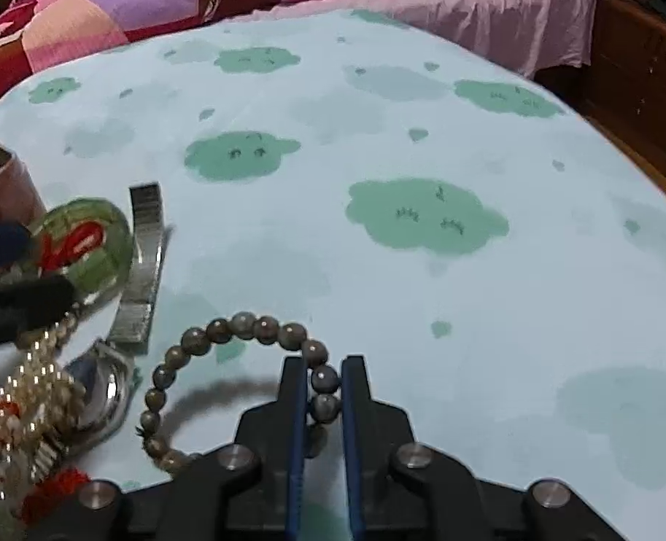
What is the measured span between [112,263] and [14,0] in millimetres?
1798

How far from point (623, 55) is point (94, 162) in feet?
4.782

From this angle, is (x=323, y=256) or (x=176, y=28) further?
(x=176, y=28)

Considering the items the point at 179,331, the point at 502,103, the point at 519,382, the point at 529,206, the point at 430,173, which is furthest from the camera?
the point at 502,103

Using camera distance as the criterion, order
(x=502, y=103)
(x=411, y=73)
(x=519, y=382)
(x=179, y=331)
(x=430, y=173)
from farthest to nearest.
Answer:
(x=411, y=73)
(x=502, y=103)
(x=430, y=173)
(x=179, y=331)
(x=519, y=382)

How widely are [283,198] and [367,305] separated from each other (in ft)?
0.237

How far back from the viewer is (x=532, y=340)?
0.144 meters

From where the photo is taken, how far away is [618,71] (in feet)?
3.587

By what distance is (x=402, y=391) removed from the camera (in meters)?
0.139

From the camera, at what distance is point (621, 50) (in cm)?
105.3

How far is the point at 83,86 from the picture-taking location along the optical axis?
1.021 ft

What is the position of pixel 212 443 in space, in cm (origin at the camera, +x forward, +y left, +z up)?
(13.2, 3.8, -5.6)

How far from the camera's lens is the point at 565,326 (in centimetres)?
14.6

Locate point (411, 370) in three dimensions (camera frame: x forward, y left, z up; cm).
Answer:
(14.4, -2.6, -3.3)

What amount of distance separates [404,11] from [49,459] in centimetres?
104.2

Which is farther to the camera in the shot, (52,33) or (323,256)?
(52,33)

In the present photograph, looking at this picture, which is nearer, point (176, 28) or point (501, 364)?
point (501, 364)

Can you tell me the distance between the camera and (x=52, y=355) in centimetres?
15.4

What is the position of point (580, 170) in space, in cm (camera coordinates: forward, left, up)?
(19.7, -12.5, 4.9)

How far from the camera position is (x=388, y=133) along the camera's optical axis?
0.756 ft

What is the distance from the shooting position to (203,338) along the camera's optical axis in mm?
134

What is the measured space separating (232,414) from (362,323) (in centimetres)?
5.5

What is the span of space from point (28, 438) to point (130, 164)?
168 millimetres
